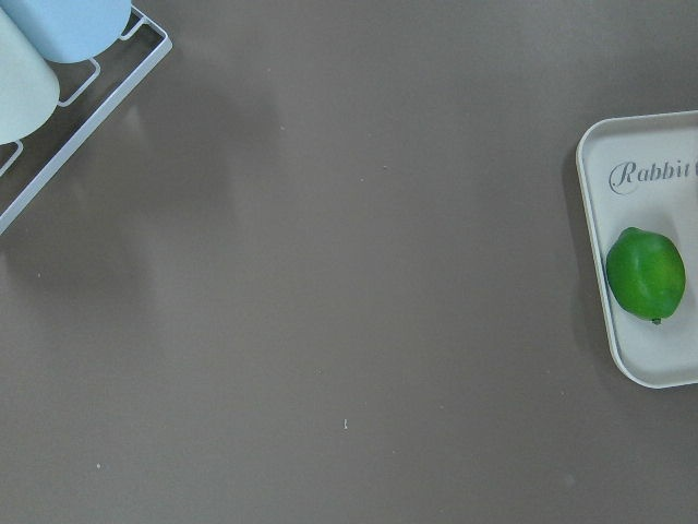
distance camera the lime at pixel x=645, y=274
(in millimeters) I'd say 370mm.
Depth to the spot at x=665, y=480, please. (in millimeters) I'd estimate 396mm.
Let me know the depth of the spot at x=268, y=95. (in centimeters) Approximately 42.0cm.
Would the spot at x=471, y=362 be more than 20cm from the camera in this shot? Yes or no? Yes.
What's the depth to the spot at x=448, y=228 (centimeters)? Depth: 41.3cm.
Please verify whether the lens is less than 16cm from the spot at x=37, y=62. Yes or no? No.
